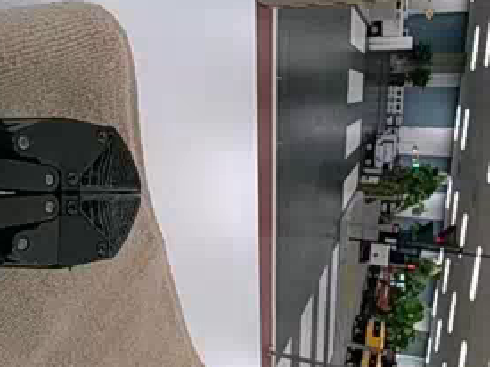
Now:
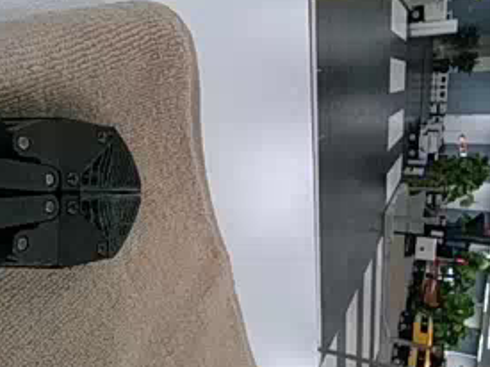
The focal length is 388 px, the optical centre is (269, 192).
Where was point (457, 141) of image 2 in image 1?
[410, 152]
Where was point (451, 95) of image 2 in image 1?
[406, 108]
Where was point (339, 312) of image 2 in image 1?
[294, 317]
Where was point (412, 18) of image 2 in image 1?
[371, 33]
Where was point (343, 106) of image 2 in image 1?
[301, 114]
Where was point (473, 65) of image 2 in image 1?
[426, 80]
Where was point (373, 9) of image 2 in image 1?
[333, 22]
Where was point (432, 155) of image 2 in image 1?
[387, 165]
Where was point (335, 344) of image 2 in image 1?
[290, 348]
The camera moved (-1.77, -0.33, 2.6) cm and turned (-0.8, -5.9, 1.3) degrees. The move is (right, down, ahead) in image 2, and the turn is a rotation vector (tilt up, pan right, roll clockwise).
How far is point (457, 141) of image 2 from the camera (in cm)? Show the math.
Same point in image 1: (410, 152)
Lens distortion: small
With the camera's turn undone = (410, 152) rotated by (0.8, 5.9, -1.3) degrees = (456, 141)
Disparity in x = 456 - 457 = -1 px, too small to triangulate
Estimated depth ≈ 1293.9 cm
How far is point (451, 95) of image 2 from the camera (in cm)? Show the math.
Same point in image 1: (406, 108)
Lens distortion: small
With the camera's turn undone = (406, 108) rotated by (0.8, 5.9, -1.3) degrees = (451, 95)
Disparity in x = 451 - 451 = 0 px, too small to triangulate
Estimated depth ≈ 1276.4 cm
